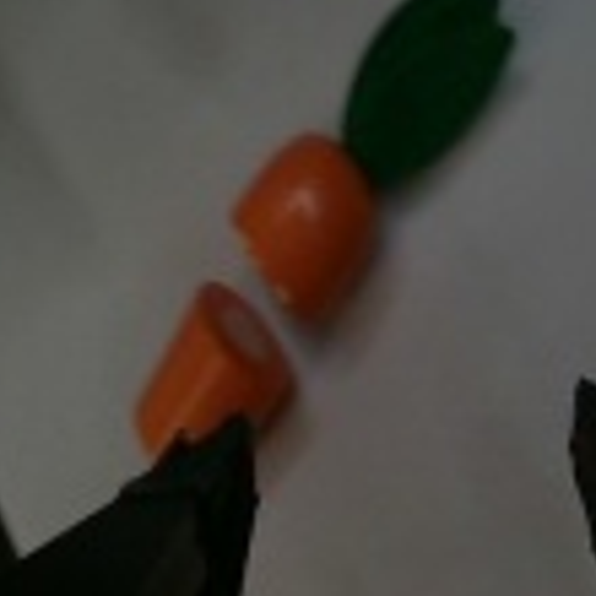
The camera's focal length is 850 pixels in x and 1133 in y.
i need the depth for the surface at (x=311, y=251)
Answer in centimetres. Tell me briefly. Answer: Roughly 27.6 cm from the viewpoint.
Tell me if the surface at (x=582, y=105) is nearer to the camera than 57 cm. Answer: Yes
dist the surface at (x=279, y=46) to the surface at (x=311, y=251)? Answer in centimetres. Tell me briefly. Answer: Roughly 7.4 cm in a straight line.
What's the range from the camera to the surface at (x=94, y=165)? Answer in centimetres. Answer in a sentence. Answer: It's 36.0 cm away.
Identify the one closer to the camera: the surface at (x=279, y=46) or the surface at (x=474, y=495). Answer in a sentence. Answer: The surface at (x=474, y=495) is the nearer one.
